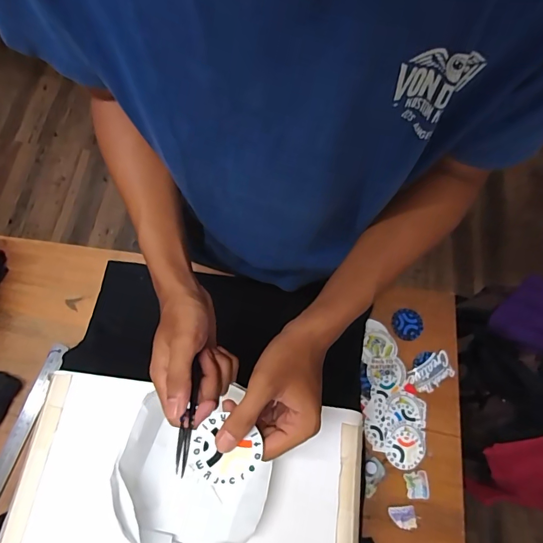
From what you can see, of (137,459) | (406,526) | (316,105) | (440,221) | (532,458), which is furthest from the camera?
(532,458)

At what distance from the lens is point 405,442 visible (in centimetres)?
63.7

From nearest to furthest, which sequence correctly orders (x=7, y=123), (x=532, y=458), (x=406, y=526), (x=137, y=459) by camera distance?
(x=137, y=459)
(x=406, y=526)
(x=532, y=458)
(x=7, y=123)

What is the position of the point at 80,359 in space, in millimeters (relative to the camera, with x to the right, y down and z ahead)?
(-302, 139, 620)

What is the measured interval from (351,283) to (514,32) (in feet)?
0.747

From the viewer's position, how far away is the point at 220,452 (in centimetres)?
32.5

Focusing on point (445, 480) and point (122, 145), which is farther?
point (445, 480)

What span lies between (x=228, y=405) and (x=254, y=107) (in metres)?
0.252

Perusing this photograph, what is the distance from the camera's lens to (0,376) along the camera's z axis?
62.8cm

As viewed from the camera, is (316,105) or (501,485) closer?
(316,105)

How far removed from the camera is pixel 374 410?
65.4 centimetres

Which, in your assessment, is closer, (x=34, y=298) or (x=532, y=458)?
(x=34, y=298)

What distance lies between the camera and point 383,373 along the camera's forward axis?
26.47 inches

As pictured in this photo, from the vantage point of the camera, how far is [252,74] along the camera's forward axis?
270 mm

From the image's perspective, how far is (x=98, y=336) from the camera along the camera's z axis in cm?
64.8

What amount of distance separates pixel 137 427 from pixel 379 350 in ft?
1.373

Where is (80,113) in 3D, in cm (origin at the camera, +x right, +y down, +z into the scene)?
(-88.3, -73.0, 181.6)

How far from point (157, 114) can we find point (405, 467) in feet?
2.029

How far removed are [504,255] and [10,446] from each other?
1.691 metres

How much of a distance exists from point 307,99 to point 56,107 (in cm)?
196.4

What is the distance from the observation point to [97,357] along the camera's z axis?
25.08 inches

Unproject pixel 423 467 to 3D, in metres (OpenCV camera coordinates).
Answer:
(0.246, 0.318, 0.637)

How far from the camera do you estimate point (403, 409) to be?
0.656 m
